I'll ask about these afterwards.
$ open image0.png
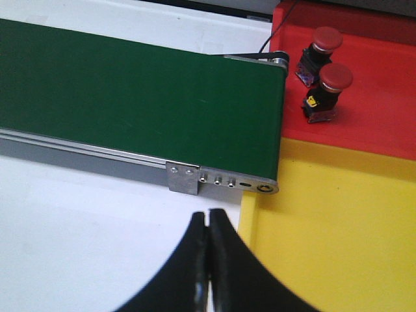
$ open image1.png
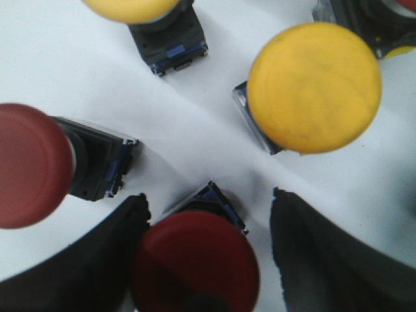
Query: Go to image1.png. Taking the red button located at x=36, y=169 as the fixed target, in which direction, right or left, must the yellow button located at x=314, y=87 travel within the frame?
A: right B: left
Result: B
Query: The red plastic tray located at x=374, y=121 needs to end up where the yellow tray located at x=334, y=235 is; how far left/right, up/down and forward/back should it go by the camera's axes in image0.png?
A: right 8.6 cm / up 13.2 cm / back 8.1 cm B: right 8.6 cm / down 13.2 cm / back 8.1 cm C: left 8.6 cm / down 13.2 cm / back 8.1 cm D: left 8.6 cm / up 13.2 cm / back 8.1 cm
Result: C
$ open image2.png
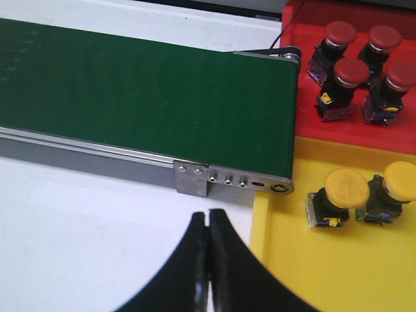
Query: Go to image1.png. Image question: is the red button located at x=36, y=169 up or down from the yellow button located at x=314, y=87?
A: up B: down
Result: B
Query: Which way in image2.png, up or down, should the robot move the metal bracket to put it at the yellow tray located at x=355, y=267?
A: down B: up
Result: A
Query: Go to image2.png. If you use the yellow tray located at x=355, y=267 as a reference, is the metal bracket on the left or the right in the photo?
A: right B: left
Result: B
